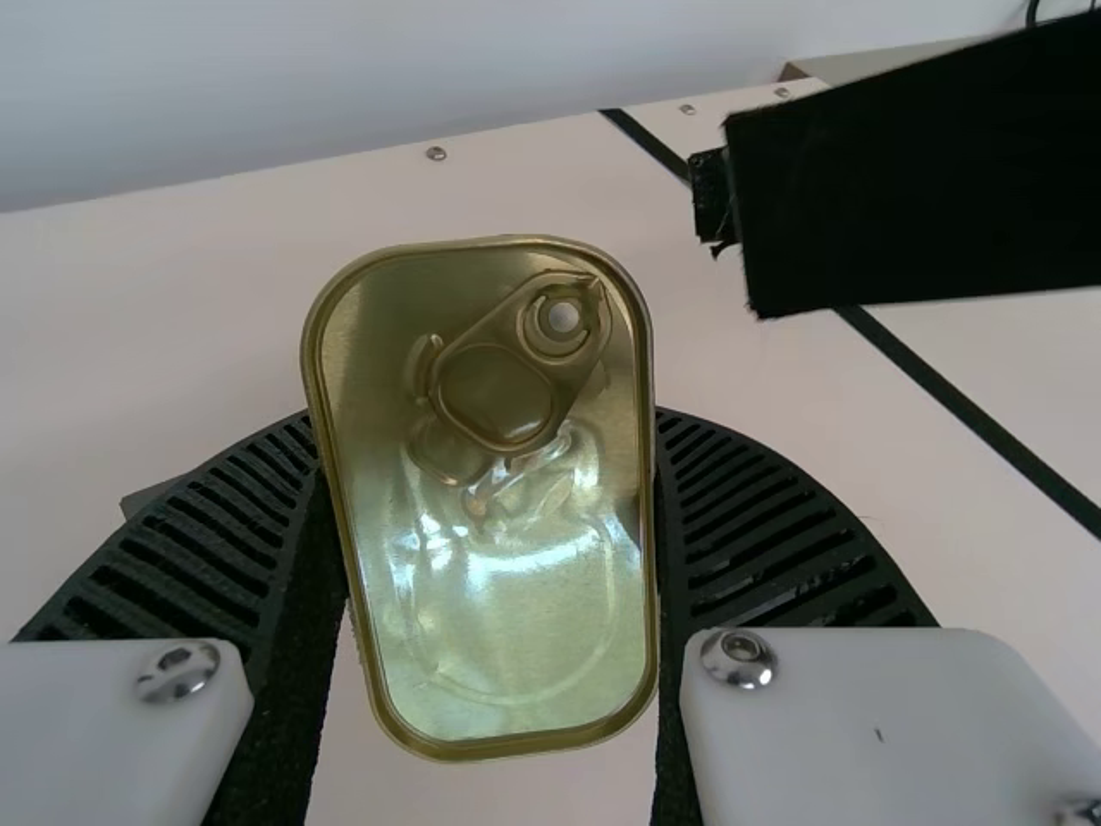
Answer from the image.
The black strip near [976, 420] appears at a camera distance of 415 millimeters.
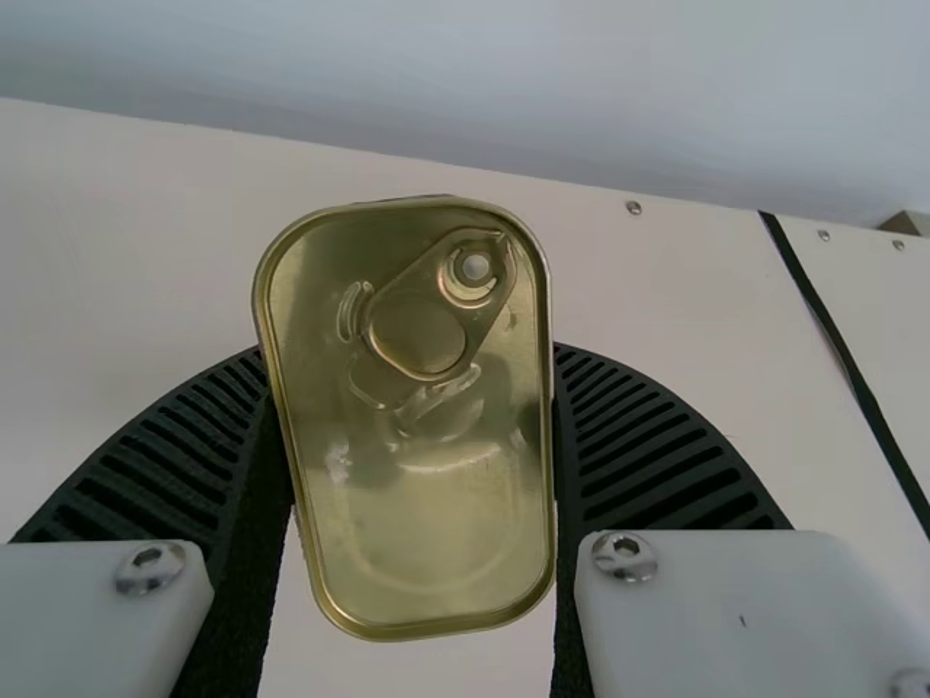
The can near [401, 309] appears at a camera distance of 106 millimeters.
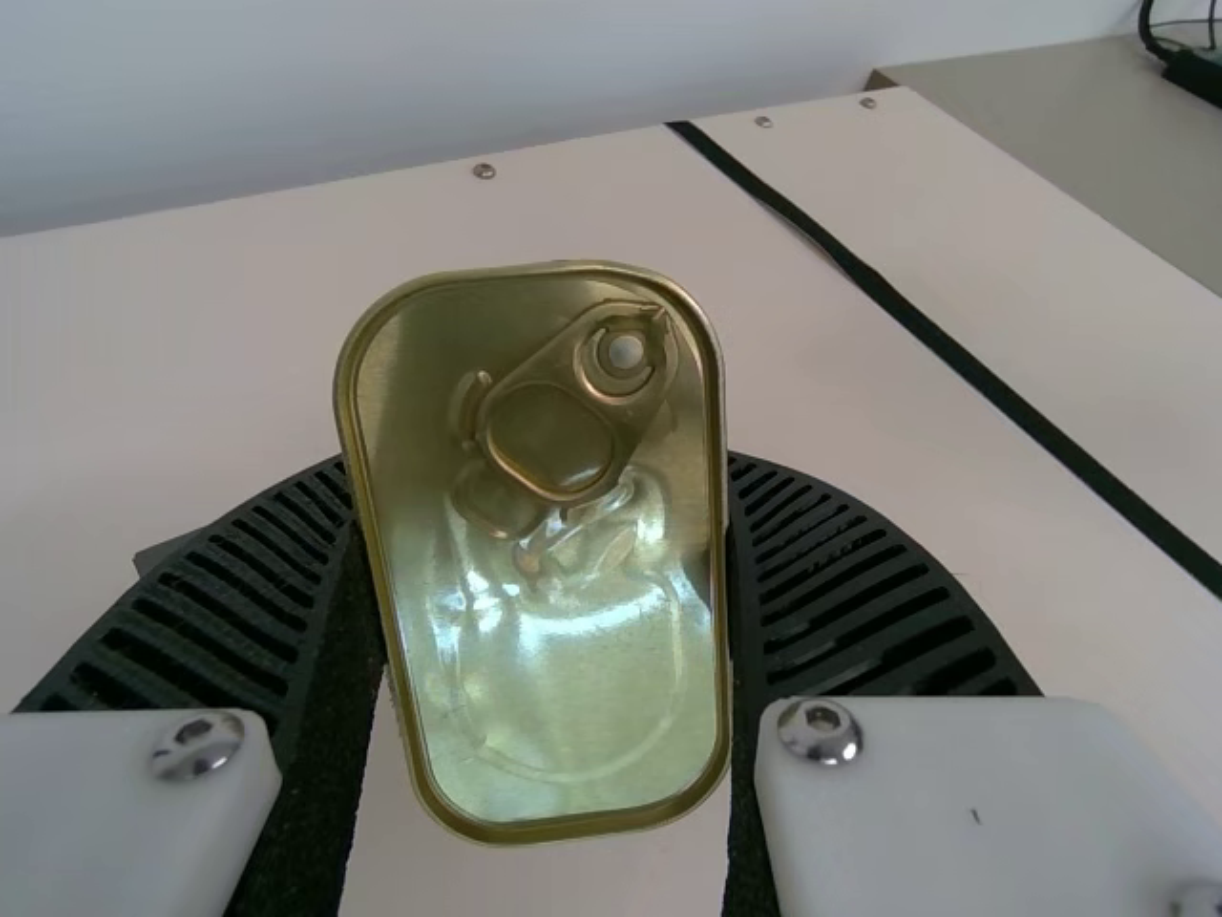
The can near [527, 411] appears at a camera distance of 106 millimeters.
